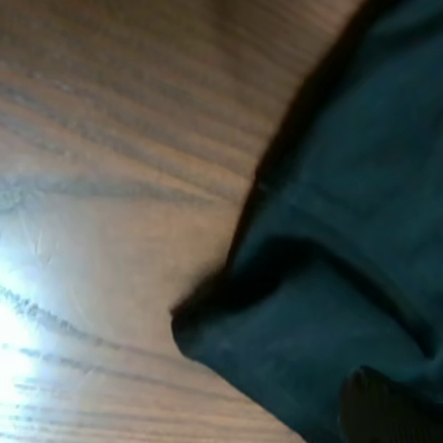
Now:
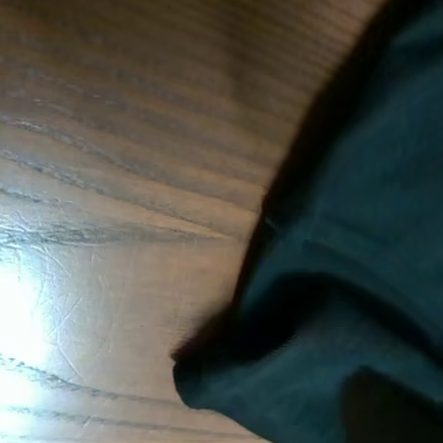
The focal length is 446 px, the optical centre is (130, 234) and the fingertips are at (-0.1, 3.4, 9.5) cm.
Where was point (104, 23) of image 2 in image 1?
[129, 2]
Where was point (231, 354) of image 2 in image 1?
[224, 308]
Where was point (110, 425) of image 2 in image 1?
[111, 376]
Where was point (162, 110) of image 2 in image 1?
[172, 80]
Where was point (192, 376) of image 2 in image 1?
[188, 327]
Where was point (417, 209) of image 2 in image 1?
[391, 186]
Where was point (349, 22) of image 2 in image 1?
[333, 16]
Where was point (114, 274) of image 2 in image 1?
[123, 227]
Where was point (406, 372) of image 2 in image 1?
[380, 337]
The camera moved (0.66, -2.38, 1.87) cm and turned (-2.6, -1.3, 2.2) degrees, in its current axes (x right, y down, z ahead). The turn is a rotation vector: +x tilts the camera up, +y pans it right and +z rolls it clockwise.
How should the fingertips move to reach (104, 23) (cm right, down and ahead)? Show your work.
Match in image 1: (129, 2)
Lens distortion: small
Without the rotation = (129, 2) rotated by (2.6, 1.3, -2.2) degrees = (130, -24)
Parallax in y = -24 - 23 = -47 px
Pixels from centre = -24 - 234 = -258 px
Depth = (focal length * move down - pixels from centre * move ahead) / parallax = (446 * (-2.38) - (-258) * 1.87) / (-47) = (-1061.48 - (-482.46)) / (-47) = -579.02 / (-47) = 12.3 cm
Right of the camera = (x - centre x) * depth / focal length = (104 - 130) * 12.3 / 446 = -0.7 cm
Down from the camera = (y - centre y) * depth / focal length = (23 - 234) * 12.3 / 446 = -5.8 cm
Offset = (right, down, depth) - fingertips = (-0.7, -5.8, 12.3) - (-0.1, 3.4, 9.5) = (-0.6, -9.2, 2.8) cm
Between the fingers? no
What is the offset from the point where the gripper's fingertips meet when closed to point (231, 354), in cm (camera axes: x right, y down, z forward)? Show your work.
Match in image 1: (224, 308)
Lens distortion: small
Without the rotation = (224, 308) rotated by (2.6, 1.3, -2.2) degrees = (236, 284)
Parallax in y = 284 - 354 = -70 px
Pixels from centre = 284 - 234 = 50 px
Depth = (focal length * move down - pixels from centre * move ahead) / parallax = (446 * (-2.38) - 50 * 1.87) / (-70) = (-1061.48 - 93.5) / (-70) = -1154.98 / (-70) = 16.5 cm
Right of the camera = (x - centre x) * depth / focal length = (231 - 130) * 16.5 / 446 = 3.7 cm
Down from the camera = (y - centre y) * depth / focal length = (354 - 234) * 16.5 / 446 = 4.4 cm
Offset = (right, down, depth) - fingertips = (3.7, 4.4, 16.5) - (-0.1, 3.4, 9.5) = (3.8, 1.0, 7.0) cm
Between the fingers? no
